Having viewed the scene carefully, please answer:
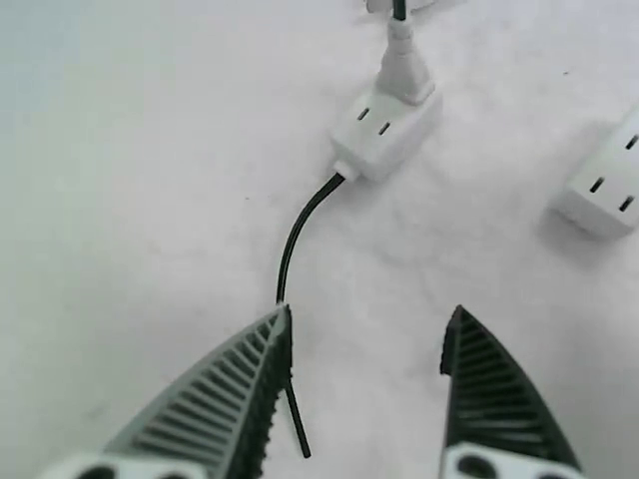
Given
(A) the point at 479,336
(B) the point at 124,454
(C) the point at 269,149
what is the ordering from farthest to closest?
(C) the point at 269,149
(A) the point at 479,336
(B) the point at 124,454

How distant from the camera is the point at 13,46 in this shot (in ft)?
0.898

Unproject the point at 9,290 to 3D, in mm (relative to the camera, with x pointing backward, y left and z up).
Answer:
(-241, 166, -27)

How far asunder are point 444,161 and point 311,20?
0.101 m

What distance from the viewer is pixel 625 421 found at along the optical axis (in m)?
0.167

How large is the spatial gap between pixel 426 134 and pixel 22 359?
0.229m

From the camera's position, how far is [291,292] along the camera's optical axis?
0.205 metres

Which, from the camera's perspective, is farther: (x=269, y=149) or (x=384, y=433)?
(x=269, y=149)

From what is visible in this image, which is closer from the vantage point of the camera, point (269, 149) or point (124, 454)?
point (124, 454)

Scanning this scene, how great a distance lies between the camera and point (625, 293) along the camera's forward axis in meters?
0.175

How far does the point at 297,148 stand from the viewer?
218 millimetres

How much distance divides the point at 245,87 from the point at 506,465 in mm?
206

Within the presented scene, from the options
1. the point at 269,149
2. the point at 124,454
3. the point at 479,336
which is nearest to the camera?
the point at 124,454

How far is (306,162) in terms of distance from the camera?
0.707ft

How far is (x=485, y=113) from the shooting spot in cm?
20.0

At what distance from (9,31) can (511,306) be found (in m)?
0.326

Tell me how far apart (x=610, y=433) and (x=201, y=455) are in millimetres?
159

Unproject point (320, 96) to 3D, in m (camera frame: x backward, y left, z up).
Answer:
(-0.220, 0.000, 0.071)

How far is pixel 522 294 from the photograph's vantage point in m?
0.183

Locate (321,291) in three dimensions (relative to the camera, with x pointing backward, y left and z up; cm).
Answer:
(-20.2, 0.0, -2.3)

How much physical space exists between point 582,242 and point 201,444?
0.165 metres

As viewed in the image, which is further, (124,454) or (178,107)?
(178,107)

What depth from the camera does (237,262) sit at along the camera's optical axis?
21.4cm
